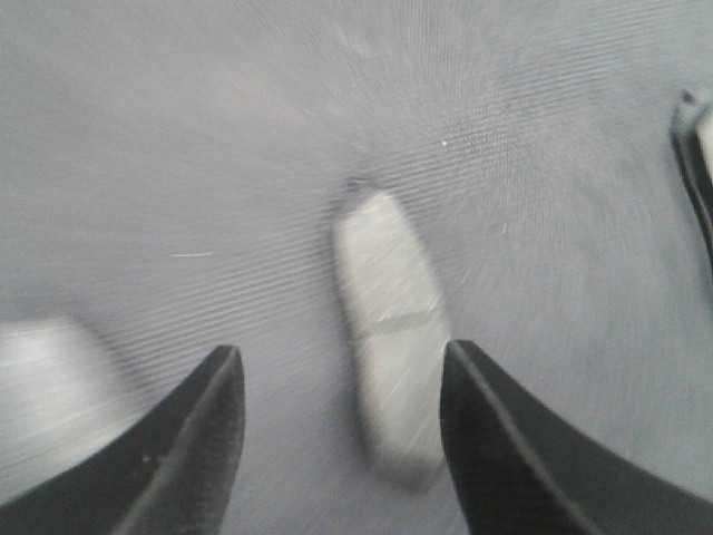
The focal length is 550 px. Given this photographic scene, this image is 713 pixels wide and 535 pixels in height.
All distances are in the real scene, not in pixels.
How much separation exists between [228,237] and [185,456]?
142 mm

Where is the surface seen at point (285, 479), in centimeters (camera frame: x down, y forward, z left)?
(9.0, 21.2, 2.3)

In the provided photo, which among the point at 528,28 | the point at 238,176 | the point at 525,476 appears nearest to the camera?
the point at 525,476

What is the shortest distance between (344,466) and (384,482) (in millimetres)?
17

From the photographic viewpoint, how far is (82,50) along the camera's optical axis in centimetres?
21.4

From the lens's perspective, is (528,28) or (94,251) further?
(528,28)

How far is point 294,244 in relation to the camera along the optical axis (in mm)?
220

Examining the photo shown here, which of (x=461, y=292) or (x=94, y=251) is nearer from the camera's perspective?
(x=94, y=251)

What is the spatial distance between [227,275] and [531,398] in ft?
0.478

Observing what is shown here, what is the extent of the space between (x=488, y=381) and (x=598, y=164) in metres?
0.183

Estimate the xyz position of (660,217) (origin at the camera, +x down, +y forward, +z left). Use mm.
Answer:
(-13, 248, -142)

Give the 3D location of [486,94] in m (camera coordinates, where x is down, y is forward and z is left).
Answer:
(-0.067, 0.241, -0.062)

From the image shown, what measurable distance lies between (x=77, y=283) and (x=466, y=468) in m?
0.163

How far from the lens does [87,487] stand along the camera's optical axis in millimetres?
69

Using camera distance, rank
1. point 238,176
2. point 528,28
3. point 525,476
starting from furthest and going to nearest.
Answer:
point 528,28 > point 238,176 > point 525,476

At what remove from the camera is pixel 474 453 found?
0.097 m

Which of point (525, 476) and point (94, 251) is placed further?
point (94, 251)

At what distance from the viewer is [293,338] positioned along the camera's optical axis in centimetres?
21.7

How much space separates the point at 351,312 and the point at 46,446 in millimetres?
120

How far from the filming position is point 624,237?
9.61 inches

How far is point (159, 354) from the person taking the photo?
0.208 meters

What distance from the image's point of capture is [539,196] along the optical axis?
0.239 meters

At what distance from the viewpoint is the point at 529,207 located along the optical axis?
9.37 inches
